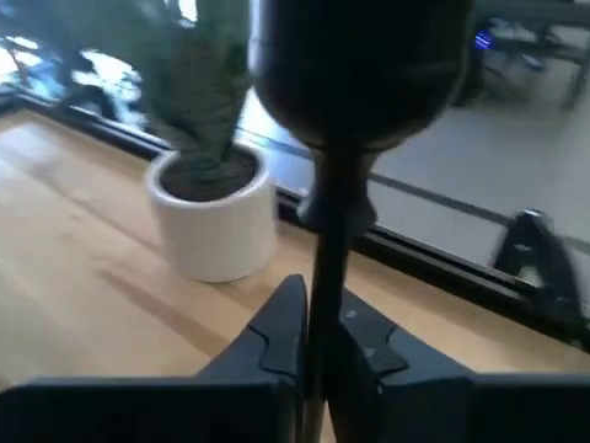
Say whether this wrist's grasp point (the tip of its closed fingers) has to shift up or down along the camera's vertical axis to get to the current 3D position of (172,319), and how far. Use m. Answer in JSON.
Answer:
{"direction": "down", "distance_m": 0.052}

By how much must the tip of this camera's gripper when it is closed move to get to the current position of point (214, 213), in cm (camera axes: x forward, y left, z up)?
(16.0, 6.0, 2.4)

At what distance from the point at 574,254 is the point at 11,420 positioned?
1.870 metres

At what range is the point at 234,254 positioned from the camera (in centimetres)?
29.7

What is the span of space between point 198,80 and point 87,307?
0.631ft

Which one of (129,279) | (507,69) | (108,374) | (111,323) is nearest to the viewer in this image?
(108,374)

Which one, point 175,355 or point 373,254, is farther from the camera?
point 373,254

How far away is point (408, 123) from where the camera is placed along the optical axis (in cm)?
6.4

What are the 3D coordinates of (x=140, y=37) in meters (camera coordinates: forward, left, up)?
(0.202, 0.080, 0.095)

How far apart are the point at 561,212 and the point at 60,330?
6.499 ft

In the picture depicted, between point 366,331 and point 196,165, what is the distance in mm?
233

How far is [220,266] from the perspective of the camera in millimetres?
301

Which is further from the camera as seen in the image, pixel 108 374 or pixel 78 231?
pixel 78 231

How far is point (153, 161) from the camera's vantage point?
0.466 metres

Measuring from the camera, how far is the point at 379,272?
1.046 feet

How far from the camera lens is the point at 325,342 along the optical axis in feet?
0.268

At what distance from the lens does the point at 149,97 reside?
233mm

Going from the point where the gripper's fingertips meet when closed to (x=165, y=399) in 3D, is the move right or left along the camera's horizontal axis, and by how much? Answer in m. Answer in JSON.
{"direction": "left", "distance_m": 0.017}

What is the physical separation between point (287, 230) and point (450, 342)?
161 mm

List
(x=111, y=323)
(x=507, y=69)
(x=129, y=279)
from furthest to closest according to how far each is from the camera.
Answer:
(x=507, y=69), (x=129, y=279), (x=111, y=323)

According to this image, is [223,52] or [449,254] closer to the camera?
[223,52]

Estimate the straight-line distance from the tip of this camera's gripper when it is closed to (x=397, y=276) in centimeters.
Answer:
22.0

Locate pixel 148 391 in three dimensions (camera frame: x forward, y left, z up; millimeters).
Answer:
(33, 13, -15)

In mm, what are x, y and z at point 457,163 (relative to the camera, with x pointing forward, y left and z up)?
(2090, -837, 301)

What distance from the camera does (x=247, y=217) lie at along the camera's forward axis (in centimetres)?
28.4

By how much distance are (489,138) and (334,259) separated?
2512mm

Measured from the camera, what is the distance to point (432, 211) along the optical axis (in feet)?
5.868
